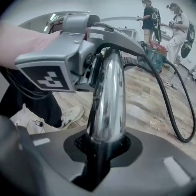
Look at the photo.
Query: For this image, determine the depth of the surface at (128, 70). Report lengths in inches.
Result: approximately 28.1 inches
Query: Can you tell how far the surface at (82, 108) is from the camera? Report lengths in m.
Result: approximately 0.501 metres
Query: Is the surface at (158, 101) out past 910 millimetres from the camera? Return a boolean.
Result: false
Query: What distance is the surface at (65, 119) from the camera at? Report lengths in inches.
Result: approximately 18.2 inches
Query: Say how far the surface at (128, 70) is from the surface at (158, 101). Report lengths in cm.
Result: approximately 56.0 centimetres
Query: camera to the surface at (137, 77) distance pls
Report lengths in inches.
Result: approximately 24.3 inches
